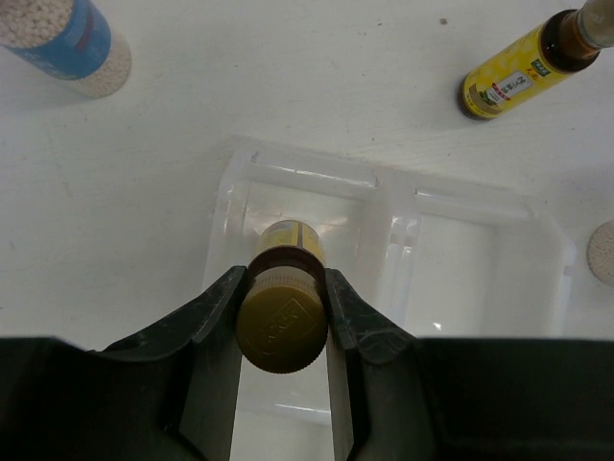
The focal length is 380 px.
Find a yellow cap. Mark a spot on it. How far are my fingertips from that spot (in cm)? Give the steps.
Where the fingertips would meet: at (286, 276), depth ≈ 14.9 cm
Yellow cap: at (282, 326), depth ≈ 10.7 cm
Ahead = object depth − fingertip depth = 10.7 − 14.9 = -4.2 cm
Right of the fingertips ≈ 0.0 cm
Down from the fingertips ≈ 0.9 cm
Straight-line distance = √(ahead² + right² + down²) = √((-4.2)² + 0.0² + 0.9²) = 4.3 cm
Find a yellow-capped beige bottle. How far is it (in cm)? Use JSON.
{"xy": [559, 48], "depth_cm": 21.6}
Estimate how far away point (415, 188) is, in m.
0.280
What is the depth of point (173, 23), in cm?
30.9
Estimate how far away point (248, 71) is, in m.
0.314
